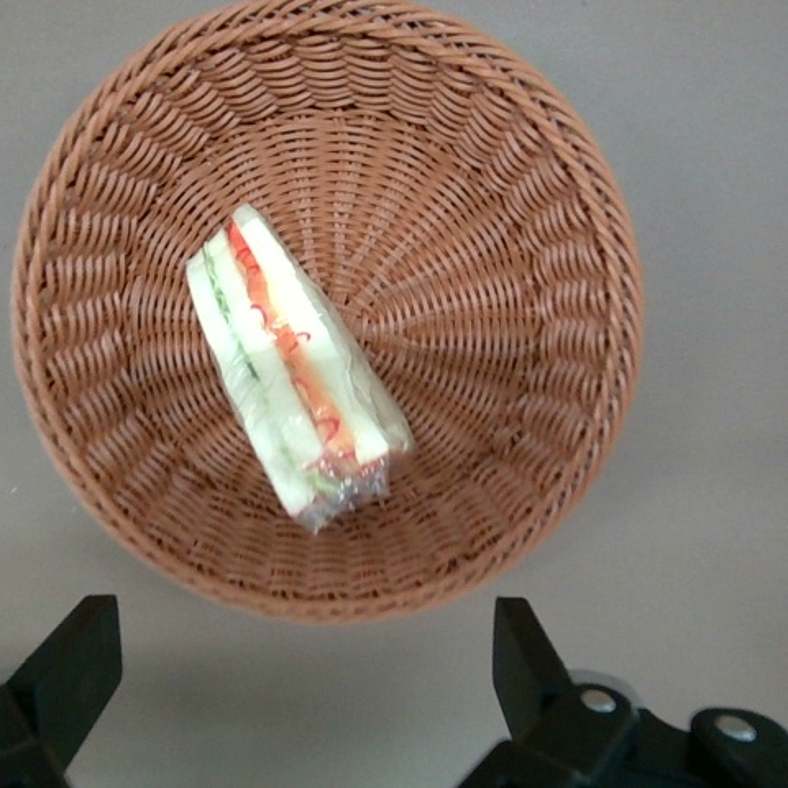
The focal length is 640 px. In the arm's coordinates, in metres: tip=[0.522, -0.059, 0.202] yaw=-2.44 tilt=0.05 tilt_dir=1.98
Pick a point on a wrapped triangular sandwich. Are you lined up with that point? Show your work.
Wrapped triangular sandwich: at (294, 366)
Going straight down, the gripper lands at: (327, 501)
Offset right in the image ≈ -0.013 m
Offset up in the image ≈ 0.046 m
Image right, in the arm's axes = (cos(yaw), sin(yaw)) = (cos(-2.44), sin(-2.44)) = (-0.764, -0.645)
Image up, in the arm's axes = (-sin(yaw), cos(yaw)) = (0.645, -0.764)
Move = offset right * image right + offset up * image up = -0.013 * (-0.764, -0.645) + 0.046 * (0.645, -0.764) = (0.040, -0.027) m
New position = tip + move = (0.522, -0.059) + (0.040, -0.027) = (0.562, -0.086) m
Distance to move = sqrt(0.040^2 + (-0.027)^2) = 0.048 m
Lined up (within 0.02 m)? 0.048 >= 0.02, so no
